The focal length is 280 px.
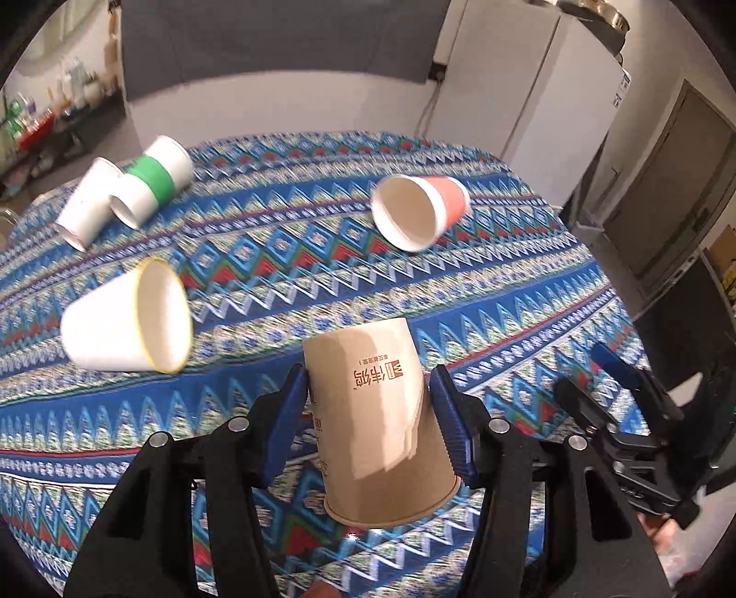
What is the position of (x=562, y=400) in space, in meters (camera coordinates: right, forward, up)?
(0.173, 0.196, -0.089)

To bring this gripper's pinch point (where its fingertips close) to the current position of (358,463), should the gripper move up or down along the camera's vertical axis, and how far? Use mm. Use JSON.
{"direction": "down", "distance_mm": 28}

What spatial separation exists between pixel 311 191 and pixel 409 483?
0.966 ft

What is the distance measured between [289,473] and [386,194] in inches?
9.92

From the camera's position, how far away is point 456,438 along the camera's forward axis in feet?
0.252

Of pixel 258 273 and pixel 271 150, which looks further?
pixel 271 150

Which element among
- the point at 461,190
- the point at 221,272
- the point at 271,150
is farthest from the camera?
the point at 271,150

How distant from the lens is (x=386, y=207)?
276mm

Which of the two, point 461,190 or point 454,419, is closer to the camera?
point 454,419

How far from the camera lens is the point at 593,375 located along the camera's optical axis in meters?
0.226

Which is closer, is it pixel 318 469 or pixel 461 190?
pixel 318 469

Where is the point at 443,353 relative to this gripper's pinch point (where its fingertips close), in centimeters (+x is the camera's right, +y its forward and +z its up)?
(6.0, 8.1, -0.6)

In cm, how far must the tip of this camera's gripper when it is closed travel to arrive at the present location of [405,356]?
2.9

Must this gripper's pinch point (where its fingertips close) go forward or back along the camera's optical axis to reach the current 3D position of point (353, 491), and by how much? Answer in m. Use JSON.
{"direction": "back", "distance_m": 0.037}

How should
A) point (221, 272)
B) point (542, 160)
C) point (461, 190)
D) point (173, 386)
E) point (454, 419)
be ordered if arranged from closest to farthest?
1. point (454, 419)
2. point (173, 386)
3. point (221, 272)
4. point (461, 190)
5. point (542, 160)

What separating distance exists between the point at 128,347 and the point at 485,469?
6.70 inches

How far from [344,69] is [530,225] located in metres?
0.892

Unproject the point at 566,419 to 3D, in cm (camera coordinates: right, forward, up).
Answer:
(17.9, 19.2, -10.7)

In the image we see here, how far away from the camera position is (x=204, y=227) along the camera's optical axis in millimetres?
240

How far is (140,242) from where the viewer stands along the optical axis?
0.214 meters

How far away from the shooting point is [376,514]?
88 mm

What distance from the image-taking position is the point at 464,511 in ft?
0.462

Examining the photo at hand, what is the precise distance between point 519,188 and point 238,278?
471 mm

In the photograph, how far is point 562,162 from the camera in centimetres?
75.4

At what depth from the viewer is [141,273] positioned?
4.58 inches

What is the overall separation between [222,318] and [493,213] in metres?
0.350

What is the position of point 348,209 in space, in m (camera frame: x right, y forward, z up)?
(-0.019, 0.290, 0.096)
